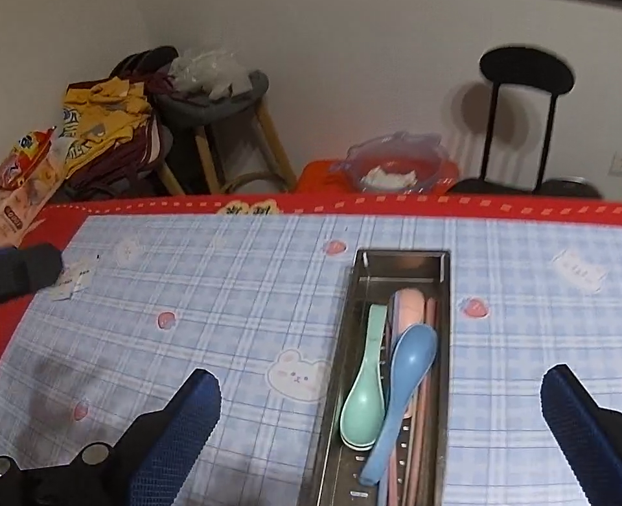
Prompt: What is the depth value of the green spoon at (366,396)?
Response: 32 centimetres

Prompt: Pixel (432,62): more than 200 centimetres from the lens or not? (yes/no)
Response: no

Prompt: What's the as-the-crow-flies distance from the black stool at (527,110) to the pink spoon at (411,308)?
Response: 100 centimetres

